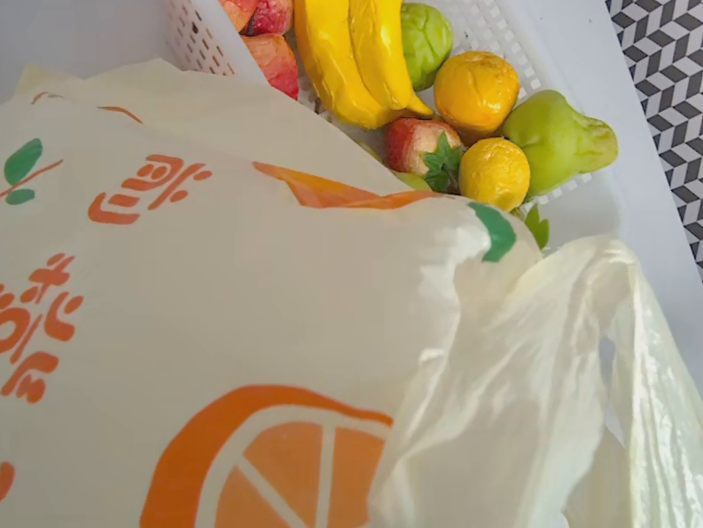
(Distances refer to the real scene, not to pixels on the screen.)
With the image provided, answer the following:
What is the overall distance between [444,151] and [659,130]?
51.0 centimetres

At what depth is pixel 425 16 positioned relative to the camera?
44.3cm

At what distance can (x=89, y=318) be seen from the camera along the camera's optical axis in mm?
149

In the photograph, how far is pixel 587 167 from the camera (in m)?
0.440

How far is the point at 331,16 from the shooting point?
1.303 feet

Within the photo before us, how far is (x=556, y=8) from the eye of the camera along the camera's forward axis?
675 mm

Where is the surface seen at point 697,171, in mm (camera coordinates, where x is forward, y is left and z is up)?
(762, -466, 118)

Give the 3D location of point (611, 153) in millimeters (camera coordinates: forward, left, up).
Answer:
(439, -201, 79)

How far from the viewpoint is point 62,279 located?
15.7 cm

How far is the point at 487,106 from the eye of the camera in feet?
1.449

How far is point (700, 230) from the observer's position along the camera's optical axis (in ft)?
2.532

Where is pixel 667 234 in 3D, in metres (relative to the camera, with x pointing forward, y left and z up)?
(0.710, -0.392, 0.036)

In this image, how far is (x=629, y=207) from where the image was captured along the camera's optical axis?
2.204 feet
